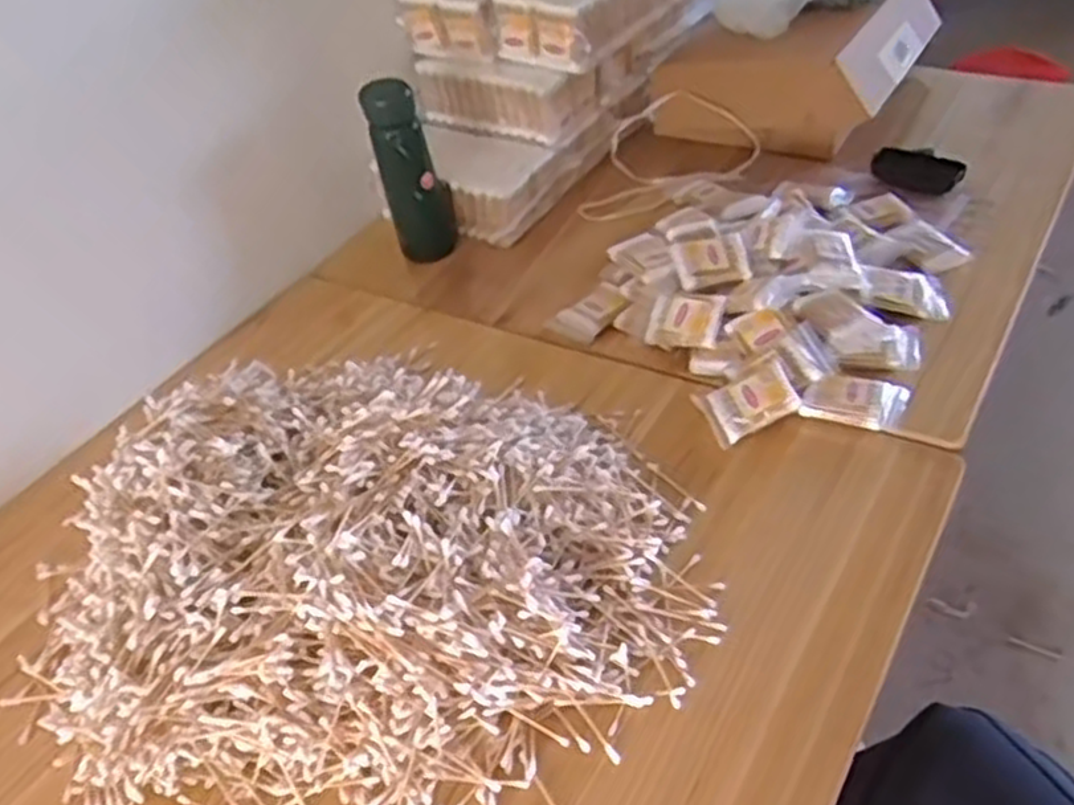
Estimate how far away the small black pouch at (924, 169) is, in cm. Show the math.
Endpoints: (870, 166), (964, 177)
Physical size ≈ 12.4 cm
Size in the image = √((964 − 870)² + (177 − 166)²) = 95 px
Focal length ≈ 900 px
Distance from the camera = focal length × physical size / size in the image = 900 × 12.4 / 95 = 117.5 cm
